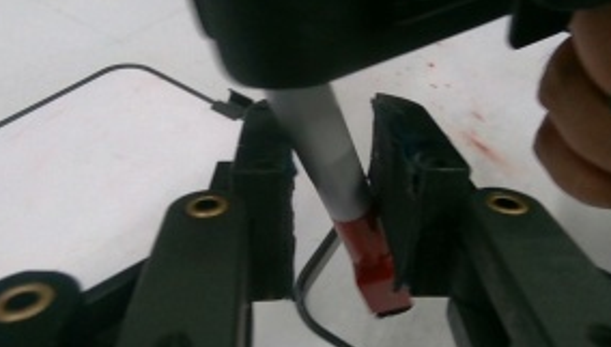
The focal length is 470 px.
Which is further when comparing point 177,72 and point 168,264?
point 177,72

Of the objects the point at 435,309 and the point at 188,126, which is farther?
the point at 188,126

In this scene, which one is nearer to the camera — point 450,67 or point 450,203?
point 450,203

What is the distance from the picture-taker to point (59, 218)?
0.19 m

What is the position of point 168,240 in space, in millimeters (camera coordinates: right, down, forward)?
(-20, 10, 68)

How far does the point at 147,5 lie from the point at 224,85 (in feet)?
0.35

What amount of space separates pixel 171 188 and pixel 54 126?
0.07m

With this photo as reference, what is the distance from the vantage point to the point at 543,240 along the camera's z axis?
0.07m

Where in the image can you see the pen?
(332,158)

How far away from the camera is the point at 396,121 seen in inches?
3.55

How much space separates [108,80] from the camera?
25.5cm

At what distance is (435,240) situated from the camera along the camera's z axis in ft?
0.26

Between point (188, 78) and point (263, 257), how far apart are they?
0.701ft

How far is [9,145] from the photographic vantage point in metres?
0.21

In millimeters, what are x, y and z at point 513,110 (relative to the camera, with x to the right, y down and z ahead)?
(141, -42, 313)

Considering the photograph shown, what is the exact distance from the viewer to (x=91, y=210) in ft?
0.63

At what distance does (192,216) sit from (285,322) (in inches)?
4.38

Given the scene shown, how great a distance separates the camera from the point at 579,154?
13.3 cm
